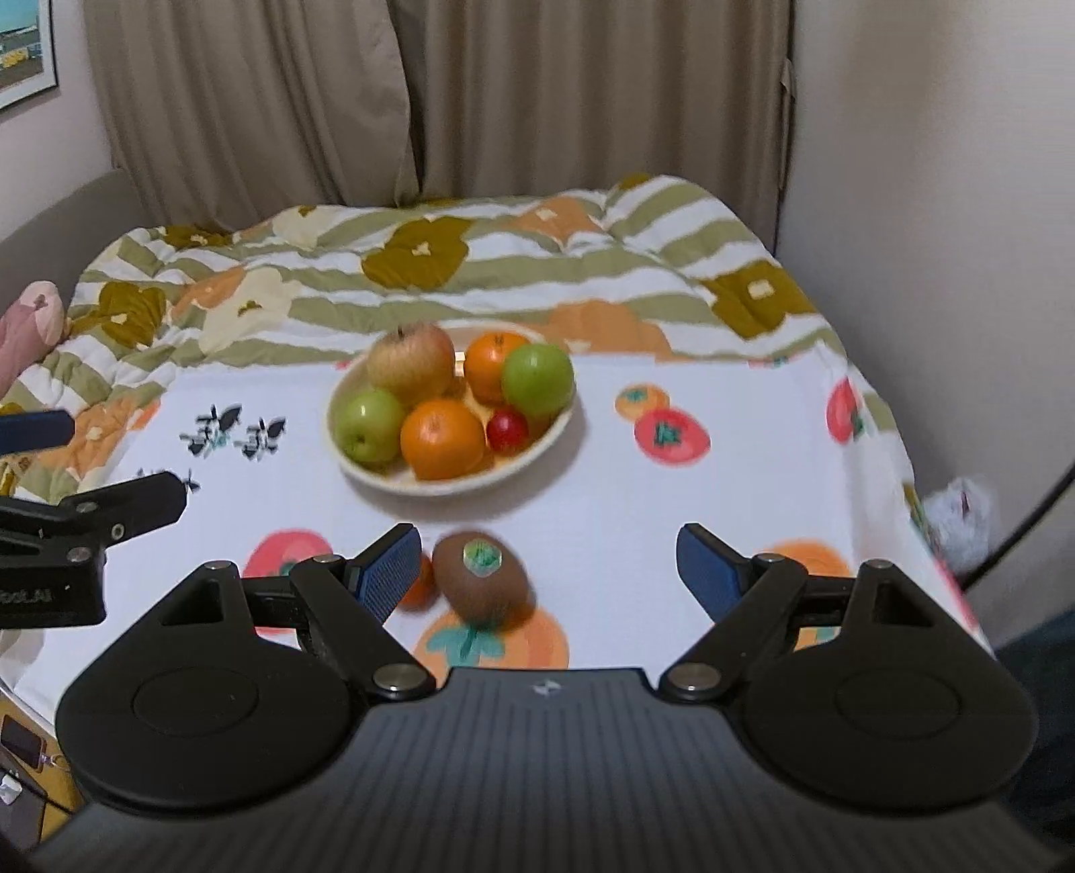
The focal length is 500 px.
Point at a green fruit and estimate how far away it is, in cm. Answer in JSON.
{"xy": [539, 374], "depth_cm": 34.3}
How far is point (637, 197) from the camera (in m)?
1.109
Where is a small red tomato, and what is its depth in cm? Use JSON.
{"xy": [505, 432], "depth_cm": 35.6}
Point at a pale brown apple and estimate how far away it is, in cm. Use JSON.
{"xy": [412, 362], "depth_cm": 37.2}
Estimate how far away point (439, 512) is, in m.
0.338
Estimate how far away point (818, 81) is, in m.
0.907
